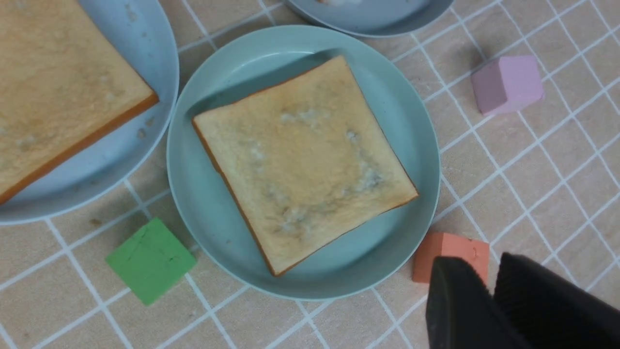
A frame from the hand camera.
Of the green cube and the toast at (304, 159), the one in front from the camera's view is the green cube.
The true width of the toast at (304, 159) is 114 mm.
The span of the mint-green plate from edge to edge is 186 mm.
